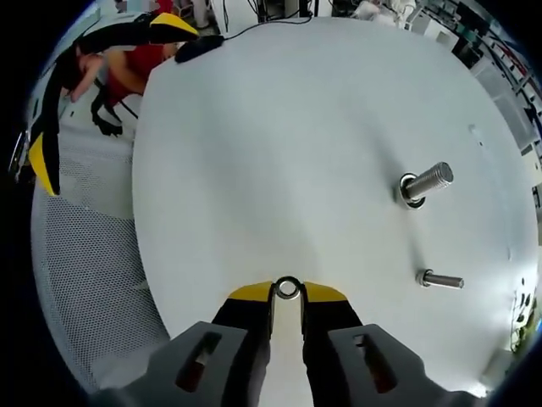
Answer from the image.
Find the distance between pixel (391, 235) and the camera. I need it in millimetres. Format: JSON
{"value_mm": 149}
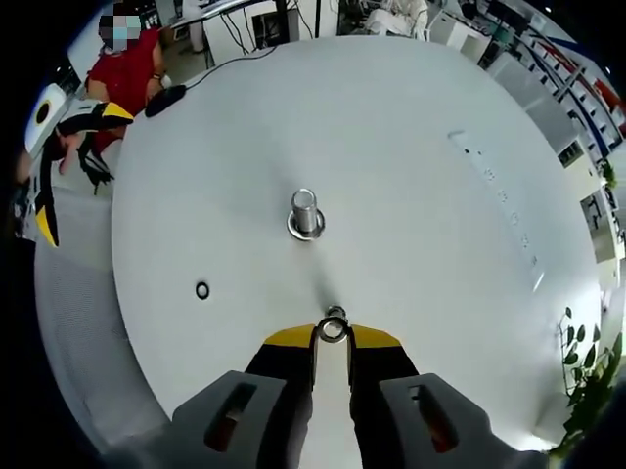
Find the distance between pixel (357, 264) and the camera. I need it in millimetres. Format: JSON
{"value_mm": 206}
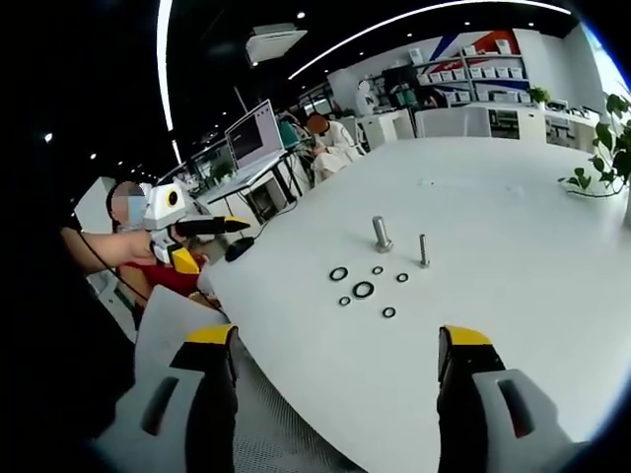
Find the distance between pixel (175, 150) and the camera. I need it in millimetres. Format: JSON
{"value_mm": 3501}
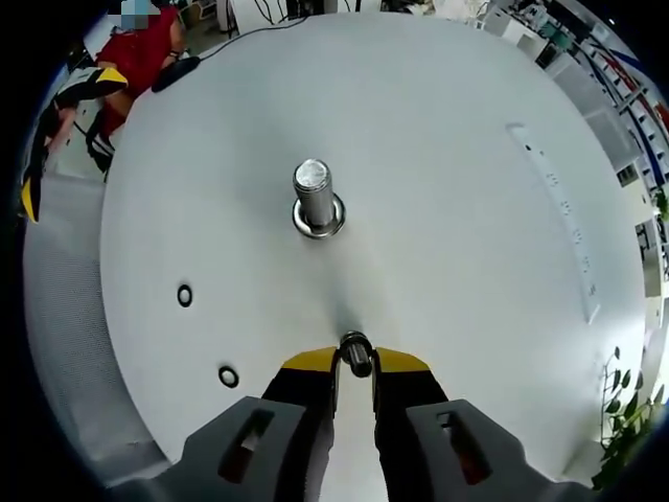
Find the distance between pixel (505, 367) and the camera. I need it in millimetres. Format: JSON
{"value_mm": 143}
